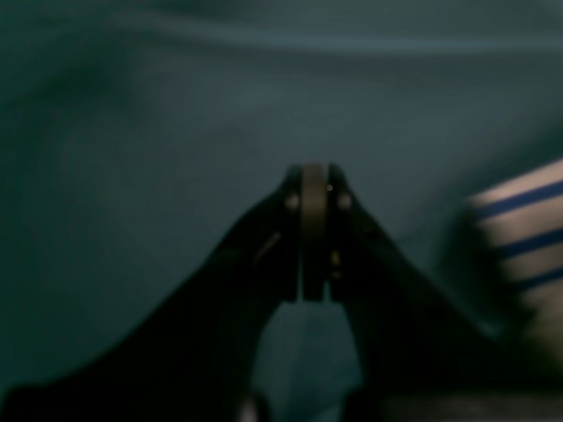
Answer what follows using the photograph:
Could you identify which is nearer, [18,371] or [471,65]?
[471,65]

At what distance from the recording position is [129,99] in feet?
0.600

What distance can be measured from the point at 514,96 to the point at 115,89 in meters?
0.205

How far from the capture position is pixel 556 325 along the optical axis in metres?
0.121

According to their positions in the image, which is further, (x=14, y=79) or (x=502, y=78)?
(x=14, y=79)

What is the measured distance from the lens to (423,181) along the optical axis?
14.8cm

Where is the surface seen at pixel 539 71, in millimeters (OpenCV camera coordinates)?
(121, -65, 137)

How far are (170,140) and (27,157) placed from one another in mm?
89

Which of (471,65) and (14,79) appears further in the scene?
(14,79)

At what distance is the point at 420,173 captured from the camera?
5.82 inches

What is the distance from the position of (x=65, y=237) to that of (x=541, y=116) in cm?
25.5

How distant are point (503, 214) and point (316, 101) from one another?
0.101 m

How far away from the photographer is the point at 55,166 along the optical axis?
194mm

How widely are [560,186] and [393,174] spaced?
69 millimetres

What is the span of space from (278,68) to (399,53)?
0.199ft

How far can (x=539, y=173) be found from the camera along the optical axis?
0.127m

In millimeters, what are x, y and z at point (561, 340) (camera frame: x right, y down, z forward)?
(119, 55, 122)

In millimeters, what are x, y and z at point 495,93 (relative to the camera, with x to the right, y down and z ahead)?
(101, -56, 141)

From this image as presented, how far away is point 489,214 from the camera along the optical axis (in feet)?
0.429

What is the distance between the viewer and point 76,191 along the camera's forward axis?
19.1cm

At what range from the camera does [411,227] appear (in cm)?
14.9
